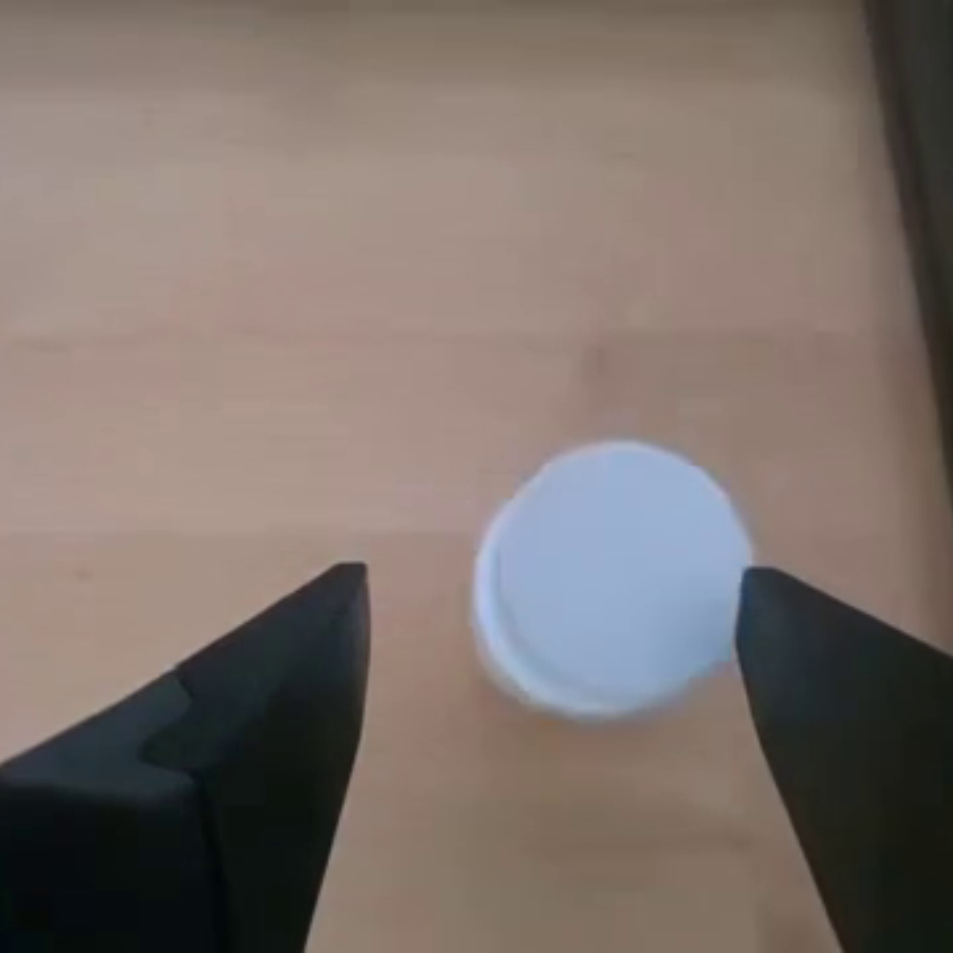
**Question:** Does the hand's line of travel pass the white cap seen at (615, 557) at a distance of 20 millimeters or less?
**Answer:** yes

**Question:** Robot, how far forward along the gripper's axis is the white cap seen at (615, 557) from your fingertips? [mm]
**Answer:** 14 millimeters

